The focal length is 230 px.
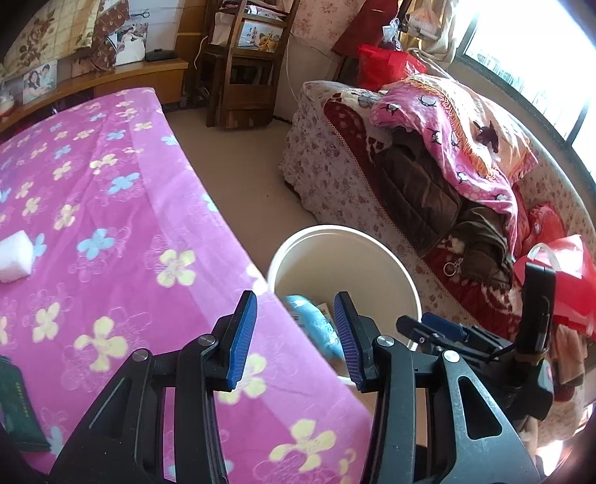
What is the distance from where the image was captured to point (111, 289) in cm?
14.4

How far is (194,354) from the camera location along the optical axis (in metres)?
0.068

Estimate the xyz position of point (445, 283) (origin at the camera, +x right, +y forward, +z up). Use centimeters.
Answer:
(38.5, 49.0, -10.3)

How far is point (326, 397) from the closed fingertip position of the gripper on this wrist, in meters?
0.091

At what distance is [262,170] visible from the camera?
1.061 m

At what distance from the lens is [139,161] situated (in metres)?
0.245

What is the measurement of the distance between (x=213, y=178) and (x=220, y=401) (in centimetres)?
95.4

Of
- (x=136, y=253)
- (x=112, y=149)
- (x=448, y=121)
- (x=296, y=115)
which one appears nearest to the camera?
(x=136, y=253)

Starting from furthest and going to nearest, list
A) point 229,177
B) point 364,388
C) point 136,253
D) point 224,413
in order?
point 229,177, point 136,253, point 224,413, point 364,388

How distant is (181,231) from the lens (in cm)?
20.4

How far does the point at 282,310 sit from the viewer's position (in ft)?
0.623

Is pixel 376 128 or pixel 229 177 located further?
pixel 229 177

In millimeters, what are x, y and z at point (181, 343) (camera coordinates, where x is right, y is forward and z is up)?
(-84, 144, -74)

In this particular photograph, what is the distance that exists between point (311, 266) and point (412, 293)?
7.93 inches

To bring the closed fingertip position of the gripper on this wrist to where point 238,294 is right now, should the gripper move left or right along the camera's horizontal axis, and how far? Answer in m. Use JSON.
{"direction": "left", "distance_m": 0.047}

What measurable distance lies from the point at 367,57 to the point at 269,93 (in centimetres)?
69.5

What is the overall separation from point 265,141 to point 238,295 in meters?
1.260

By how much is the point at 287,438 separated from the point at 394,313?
0.333m

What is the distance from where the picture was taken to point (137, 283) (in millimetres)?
158

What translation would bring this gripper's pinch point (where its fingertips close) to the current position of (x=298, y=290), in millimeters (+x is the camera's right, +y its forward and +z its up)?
(7, 382, -72)

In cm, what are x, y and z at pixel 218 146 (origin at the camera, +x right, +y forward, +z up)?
(-41.3, 110.3, 52.0)

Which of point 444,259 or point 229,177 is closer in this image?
point 444,259

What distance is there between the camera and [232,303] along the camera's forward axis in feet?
0.581

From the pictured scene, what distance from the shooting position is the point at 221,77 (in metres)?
0.961

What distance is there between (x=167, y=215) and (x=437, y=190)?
1.902ft

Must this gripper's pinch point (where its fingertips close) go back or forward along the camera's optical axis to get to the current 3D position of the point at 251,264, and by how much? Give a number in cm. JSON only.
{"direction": "forward", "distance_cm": 7.8}
